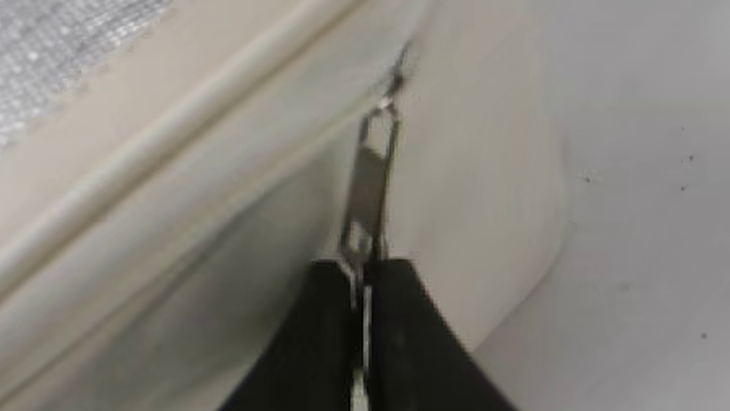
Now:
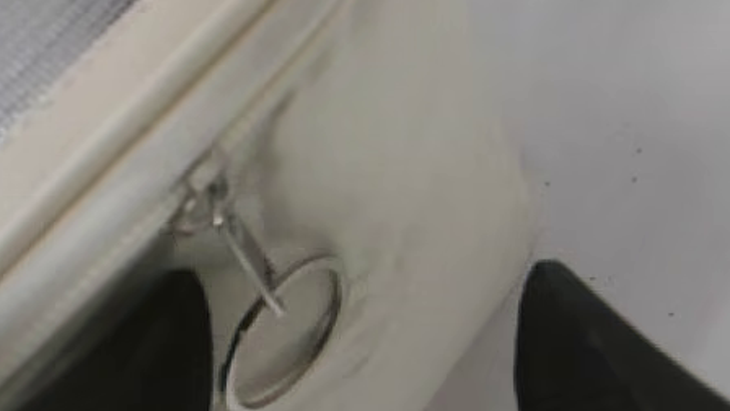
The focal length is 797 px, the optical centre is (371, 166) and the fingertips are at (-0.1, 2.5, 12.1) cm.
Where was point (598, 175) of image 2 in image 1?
[644, 178]
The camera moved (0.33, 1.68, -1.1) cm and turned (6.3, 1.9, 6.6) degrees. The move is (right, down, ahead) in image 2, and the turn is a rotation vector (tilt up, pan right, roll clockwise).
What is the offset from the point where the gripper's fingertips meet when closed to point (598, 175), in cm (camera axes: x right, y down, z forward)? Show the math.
In image 1: (644, 178)
Lens distortion: small
Without the rotation = (644, 178) rotated by (-6.3, -1.9, -6.6) degrees = (621, 235)
Parallax in y = 235 − 175 = 60 px
Pixels from centre = 235 − 166 = 69 px
Depth = (focal length × move down − pixels from centre × move ahead) / parallax = (797 × 1.68 − 69 × (-1.1)) / 60 = (1338.96 − (-75.9)) / 60 = 1414.86 / 60 = 23.6 cm
Right of the camera = (x − centre x) × depth / focal length = (598 − 371) × 23.6 / 797 = 6.7 cm
Down from the camera = (y − centre y) × depth / focal length = (175 − 166) × 23.6 / 797 = 0.3 cm
Offset = (right, down, depth) − fingertips = (6.7, 0.3, 23.6) − (-0.1, 2.5, 12.1) = (6.8, -2.2, 11.5) cm
Between the fingers? no
